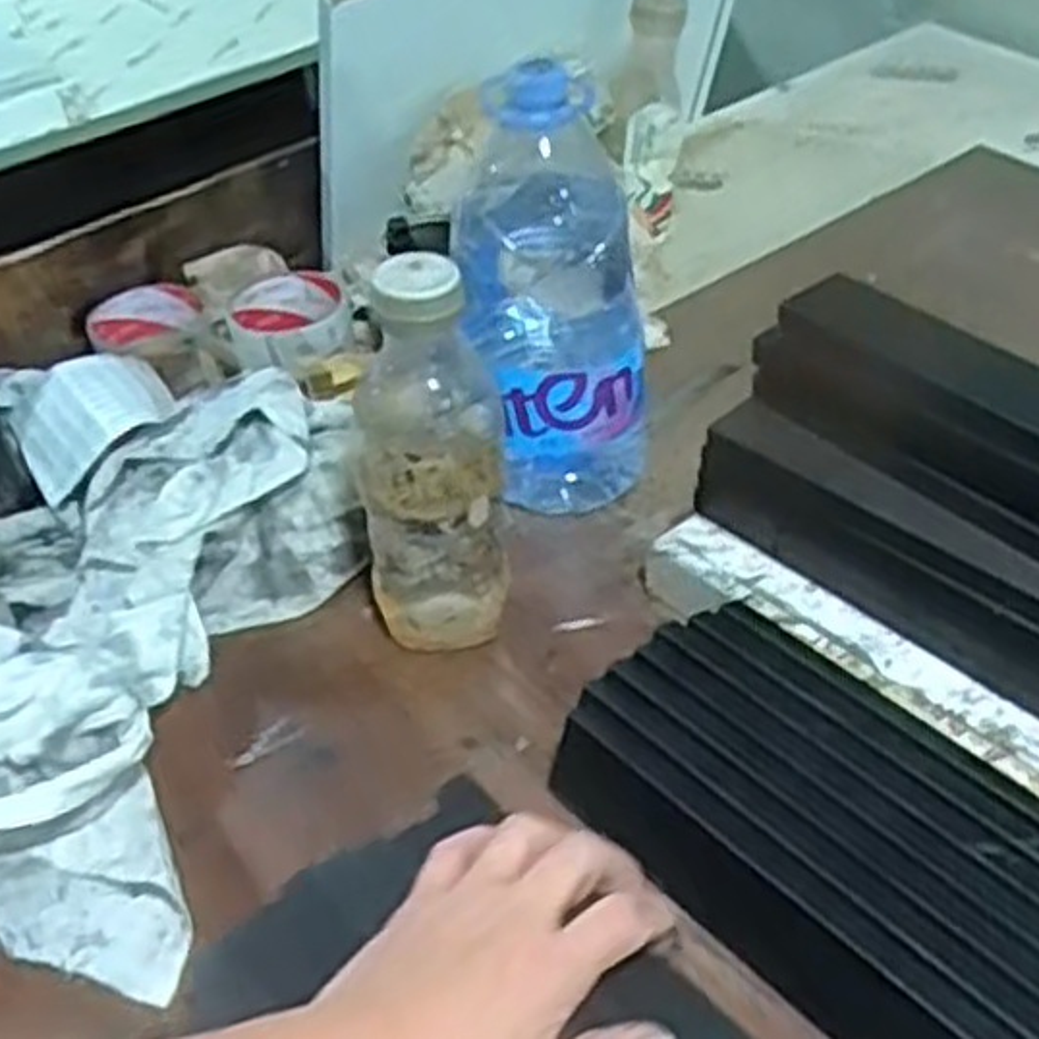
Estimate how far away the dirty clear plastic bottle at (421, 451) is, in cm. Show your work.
Opposite edges: (419, 251), (439, 651)
True size ~ 19.4 cm
Size in pixels = sqrt((439 - 419)**2 + (651 - 251)**2) = 400 px
Focal length ~ 1320 px
Depth = focal length * true size / size in pixels = 1320 * 19.4 / 400 = 64.0 cm
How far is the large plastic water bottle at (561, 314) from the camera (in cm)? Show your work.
Opposite edges: (515, 64), (576, 514)
True size ~ 24.5 cm
Size in pixels = sqrt((576 - 515)**2 + (514 - 64)**2) = 454 px
Depth = focal length * true size / size in pixels = 1320 * 24.5 / 454 = 71.2 cm
